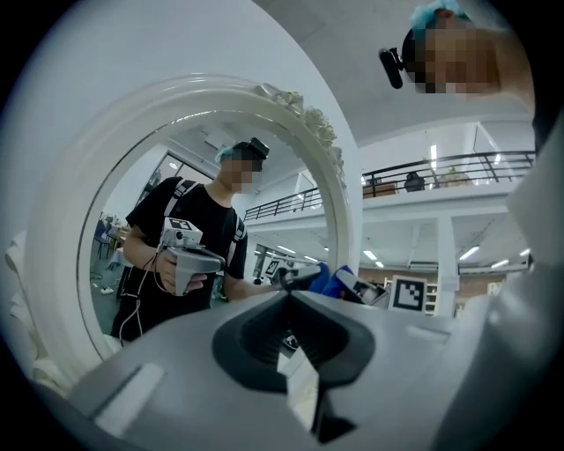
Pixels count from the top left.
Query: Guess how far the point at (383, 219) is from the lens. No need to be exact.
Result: Roughly 2042 millimeters
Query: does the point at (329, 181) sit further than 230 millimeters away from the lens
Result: Yes
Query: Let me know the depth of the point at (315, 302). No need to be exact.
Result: Roughly 82 millimeters
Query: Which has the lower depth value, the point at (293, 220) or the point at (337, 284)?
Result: The point at (337, 284)
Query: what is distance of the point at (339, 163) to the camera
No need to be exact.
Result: Roughly 307 millimeters
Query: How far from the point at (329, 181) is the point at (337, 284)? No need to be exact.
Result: Roughly 255 millimeters
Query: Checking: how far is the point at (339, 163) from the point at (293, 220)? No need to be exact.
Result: Roughly 3323 millimeters
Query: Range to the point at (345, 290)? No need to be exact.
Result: Roughly 266 millimeters
